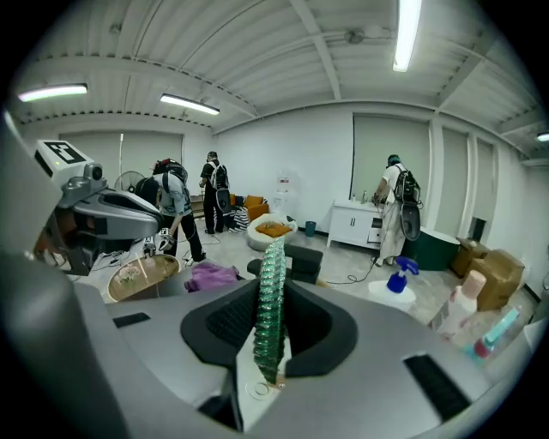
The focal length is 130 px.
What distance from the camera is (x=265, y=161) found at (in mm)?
2903

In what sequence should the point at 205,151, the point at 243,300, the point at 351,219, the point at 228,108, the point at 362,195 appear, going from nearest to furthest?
the point at 243,300
the point at 351,219
the point at 362,195
the point at 228,108
the point at 205,151

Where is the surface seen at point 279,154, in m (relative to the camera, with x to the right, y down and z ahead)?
(0.065, -1.379, 2.703)

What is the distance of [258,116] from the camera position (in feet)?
8.428

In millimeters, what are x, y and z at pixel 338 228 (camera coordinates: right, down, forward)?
(1008, 189, 1977)

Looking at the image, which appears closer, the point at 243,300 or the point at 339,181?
the point at 243,300

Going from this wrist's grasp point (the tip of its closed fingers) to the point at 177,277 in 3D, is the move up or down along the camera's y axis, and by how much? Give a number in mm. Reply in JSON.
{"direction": "down", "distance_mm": 143}

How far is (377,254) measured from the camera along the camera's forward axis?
1775 millimetres

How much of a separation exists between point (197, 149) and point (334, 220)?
4106 millimetres

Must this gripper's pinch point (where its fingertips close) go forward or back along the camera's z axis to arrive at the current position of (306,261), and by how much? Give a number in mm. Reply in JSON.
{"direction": "forward", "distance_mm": 84}

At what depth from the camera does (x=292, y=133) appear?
244.8cm

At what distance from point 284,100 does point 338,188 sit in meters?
2.158

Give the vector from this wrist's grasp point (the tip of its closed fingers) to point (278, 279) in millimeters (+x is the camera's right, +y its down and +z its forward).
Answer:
(8, -8, -18)

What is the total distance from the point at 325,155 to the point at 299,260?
101.21 inches

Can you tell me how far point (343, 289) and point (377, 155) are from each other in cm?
225.6

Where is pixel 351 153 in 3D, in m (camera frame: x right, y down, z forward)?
(1.367, -1.150, 2.031)

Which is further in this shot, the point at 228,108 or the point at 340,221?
the point at 228,108

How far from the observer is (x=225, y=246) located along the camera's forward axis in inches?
83.06

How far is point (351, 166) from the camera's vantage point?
2.085 m

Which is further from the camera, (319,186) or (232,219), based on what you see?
(232,219)

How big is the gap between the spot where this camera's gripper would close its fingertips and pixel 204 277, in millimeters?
290

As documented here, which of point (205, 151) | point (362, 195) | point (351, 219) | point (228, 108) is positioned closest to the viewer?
point (351, 219)

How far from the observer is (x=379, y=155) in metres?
1.814

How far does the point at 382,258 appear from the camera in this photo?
1472 mm

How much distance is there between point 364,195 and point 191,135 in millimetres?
4558

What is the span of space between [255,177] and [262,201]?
63.0 centimetres

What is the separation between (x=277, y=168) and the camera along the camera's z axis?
2.791 m
